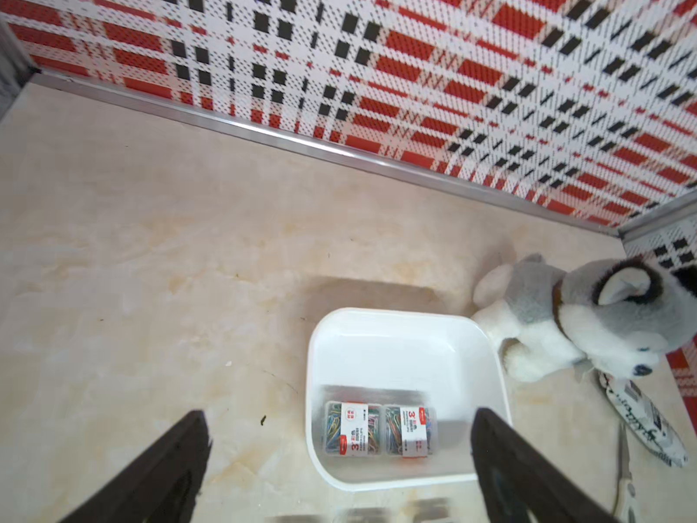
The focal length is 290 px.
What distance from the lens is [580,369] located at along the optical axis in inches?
15.23

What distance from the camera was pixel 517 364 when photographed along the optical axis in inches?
17.30

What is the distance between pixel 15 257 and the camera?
30.5cm

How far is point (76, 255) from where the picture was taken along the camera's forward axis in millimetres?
325

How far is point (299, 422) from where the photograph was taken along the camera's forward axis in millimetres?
338

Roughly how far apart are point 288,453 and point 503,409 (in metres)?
0.257

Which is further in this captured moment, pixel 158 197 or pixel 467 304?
pixel 467 304

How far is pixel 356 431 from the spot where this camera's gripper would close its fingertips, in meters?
0.264

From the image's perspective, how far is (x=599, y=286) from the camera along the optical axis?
1.026ft

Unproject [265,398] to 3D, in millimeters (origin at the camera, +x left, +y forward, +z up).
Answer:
(96, 336, -147)

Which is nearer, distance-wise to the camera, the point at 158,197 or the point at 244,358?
the point at 244,358

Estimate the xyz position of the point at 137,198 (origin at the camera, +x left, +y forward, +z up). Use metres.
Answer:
(0.275, 0.370, 0.076)

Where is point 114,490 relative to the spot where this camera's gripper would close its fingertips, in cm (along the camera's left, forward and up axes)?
(4.7, -3.4, 0.3)

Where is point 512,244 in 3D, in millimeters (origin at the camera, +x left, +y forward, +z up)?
(-309, 567, 31)

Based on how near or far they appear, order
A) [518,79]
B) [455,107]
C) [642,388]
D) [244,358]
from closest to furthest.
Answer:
[244,358] → [518,79] → [455,107] → [642,388]

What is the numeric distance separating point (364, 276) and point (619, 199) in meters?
0.624

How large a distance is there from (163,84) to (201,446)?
0.531 m

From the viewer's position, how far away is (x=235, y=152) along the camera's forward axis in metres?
0.443

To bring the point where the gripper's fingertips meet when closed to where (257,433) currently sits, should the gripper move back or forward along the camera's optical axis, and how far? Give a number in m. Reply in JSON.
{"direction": "forward", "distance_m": 0.225}

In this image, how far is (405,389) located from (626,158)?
23.26 inches

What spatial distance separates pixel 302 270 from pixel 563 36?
0.448 meters

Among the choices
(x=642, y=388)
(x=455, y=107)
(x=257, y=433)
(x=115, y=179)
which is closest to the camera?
(x=257, y=433)

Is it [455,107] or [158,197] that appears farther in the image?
[455,107]

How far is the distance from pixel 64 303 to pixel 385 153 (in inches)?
20.66

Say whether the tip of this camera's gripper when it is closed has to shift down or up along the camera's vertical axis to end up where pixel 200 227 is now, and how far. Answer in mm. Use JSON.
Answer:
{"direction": "up", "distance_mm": 92}

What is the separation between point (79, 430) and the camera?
0.898 ft

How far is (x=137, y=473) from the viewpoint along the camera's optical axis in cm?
6.7
